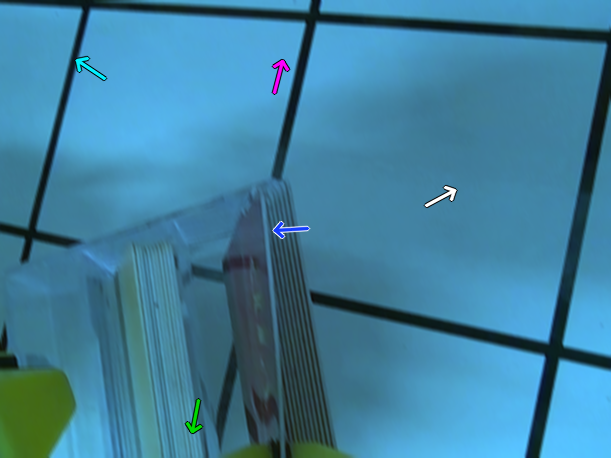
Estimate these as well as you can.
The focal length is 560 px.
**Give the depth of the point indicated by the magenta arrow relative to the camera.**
Around 8.3 in.

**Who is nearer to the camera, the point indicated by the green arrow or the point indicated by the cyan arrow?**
The point indicated by the green arrow.

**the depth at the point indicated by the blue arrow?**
Around 4.9 in.

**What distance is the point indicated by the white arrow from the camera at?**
Around 7.4 in.

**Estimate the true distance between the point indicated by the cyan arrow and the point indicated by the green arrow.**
Around 6.8 in.

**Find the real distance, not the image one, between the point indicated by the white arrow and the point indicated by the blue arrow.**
Around 3.4 in.

